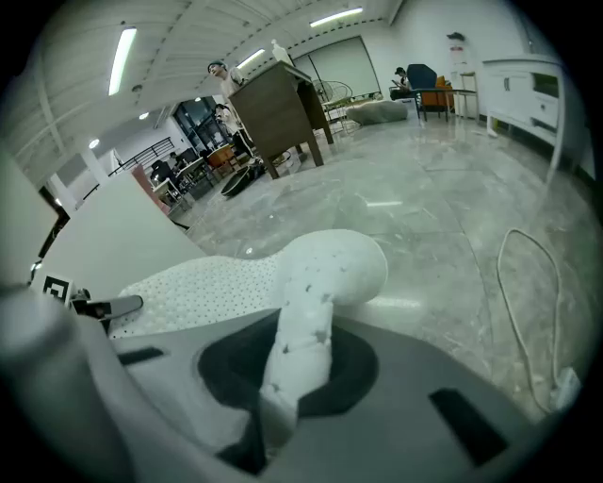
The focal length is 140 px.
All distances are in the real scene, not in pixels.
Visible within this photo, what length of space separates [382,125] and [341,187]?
5.618 ft

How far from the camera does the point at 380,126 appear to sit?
4.442ft

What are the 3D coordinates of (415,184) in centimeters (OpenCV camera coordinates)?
(48.7, -23.1, 44.2)

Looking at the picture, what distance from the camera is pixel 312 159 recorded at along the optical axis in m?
1.171

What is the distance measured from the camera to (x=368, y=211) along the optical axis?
0.458 m

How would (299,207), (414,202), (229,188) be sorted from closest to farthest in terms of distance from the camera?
(414,202) < (299,207) < (229,188)

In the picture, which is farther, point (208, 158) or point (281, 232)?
point (208, 158)

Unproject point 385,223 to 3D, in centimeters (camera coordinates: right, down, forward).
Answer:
(28.5, -6.0, 39.4)

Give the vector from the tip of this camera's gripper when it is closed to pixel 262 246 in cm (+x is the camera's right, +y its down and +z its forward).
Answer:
(-12.0, -3.6, 46.8)

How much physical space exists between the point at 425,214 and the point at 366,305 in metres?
0.341

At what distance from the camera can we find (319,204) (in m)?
0.615

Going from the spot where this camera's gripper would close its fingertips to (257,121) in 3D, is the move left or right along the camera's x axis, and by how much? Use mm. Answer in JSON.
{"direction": "left", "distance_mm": 248}

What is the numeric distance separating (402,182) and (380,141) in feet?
2.546

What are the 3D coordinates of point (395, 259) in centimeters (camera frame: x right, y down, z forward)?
(25.2, 4.3, 30.9)

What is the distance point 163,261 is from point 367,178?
3.183 feet

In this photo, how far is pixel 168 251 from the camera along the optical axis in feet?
1.579

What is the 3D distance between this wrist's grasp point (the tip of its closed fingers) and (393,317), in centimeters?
26.0

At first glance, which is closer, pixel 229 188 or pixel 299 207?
pixel 299 207

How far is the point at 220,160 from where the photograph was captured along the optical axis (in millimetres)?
3394

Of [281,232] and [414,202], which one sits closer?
[414,202]

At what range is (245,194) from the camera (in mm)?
1251

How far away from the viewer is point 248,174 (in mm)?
1442

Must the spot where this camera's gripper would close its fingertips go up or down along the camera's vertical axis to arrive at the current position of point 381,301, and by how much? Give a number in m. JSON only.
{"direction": "down", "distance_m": 0.072}

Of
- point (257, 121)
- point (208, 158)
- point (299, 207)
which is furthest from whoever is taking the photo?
point (208, 158)

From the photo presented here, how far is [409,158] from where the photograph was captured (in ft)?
1.915

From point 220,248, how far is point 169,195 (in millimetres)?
3442

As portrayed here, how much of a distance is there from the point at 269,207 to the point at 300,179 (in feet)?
1.014
